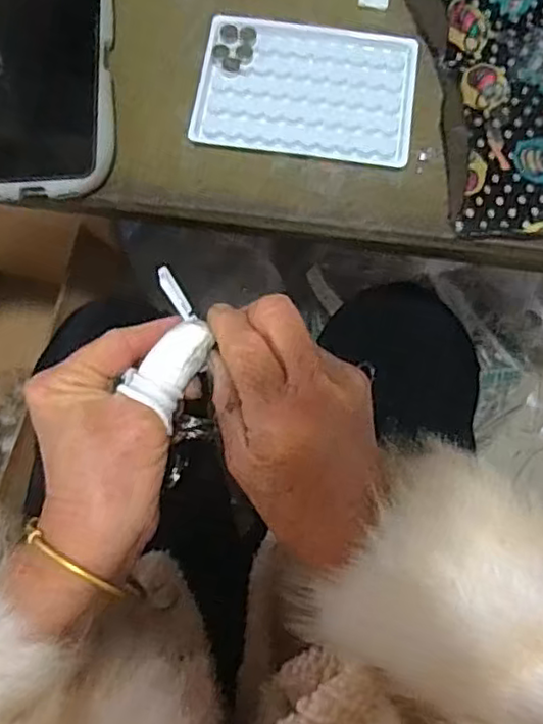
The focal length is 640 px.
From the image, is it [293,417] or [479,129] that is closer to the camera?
[293,417]

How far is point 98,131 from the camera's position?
1.228ft

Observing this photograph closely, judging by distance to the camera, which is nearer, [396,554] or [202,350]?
[396,554]

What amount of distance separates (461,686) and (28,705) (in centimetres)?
17.0

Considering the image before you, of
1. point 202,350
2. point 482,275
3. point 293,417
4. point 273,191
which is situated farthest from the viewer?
point 482,275

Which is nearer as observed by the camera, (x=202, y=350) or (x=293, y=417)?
(x=293, y=417)

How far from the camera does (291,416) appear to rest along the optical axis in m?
0.26

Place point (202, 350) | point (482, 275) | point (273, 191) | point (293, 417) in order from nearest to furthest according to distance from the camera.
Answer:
1. point (293, 417)
2. point (202, 350)
3. point (273, 191)
4. point (482, 275)

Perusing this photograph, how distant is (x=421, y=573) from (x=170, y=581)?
20.0cm

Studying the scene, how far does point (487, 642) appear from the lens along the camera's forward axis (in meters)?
0.26

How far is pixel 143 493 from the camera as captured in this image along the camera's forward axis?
0.941ft

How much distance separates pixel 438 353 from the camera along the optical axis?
0.58 metres

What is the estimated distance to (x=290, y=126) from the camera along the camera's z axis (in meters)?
0.38

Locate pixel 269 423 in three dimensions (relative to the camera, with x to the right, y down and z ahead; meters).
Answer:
(-0.001, 0.025, 0.260)

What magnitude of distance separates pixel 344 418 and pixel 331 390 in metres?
0.01

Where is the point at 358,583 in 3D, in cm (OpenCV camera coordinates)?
(3.7, 9.4, 27.6)

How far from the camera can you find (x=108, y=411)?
29.1 cm

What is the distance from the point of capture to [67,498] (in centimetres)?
27.8

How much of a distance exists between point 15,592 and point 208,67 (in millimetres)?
309

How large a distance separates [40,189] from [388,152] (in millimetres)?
203

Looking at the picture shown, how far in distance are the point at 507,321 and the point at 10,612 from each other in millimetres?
835

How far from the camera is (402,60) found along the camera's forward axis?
394 millimetres

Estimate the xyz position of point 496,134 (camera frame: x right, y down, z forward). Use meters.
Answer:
(0.135, -0.136, 0.377)
